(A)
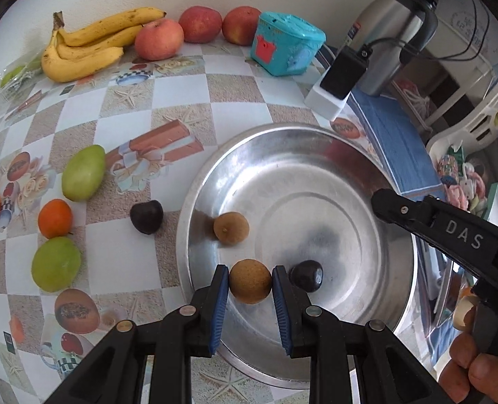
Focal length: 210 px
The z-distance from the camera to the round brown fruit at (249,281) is 11.0 centimeters.
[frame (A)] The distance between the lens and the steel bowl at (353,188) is 21.0 centimeters.
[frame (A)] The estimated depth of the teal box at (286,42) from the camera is 20.8 centimeters.
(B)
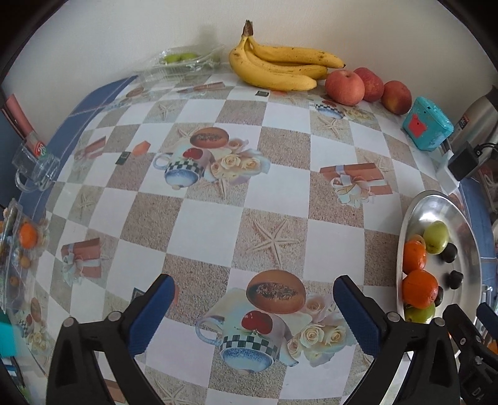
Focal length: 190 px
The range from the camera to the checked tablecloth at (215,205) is 19.0 centimeters.
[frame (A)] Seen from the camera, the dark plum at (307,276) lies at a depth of 15.1 centimeters.
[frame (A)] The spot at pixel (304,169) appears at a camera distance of 20.6 centimeters.
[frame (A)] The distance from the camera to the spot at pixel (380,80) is 29.7 centimeters.
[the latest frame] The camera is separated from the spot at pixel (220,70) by 31.9 centimeters.
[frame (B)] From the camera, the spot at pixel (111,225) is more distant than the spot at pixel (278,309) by 2.9 centimeters.
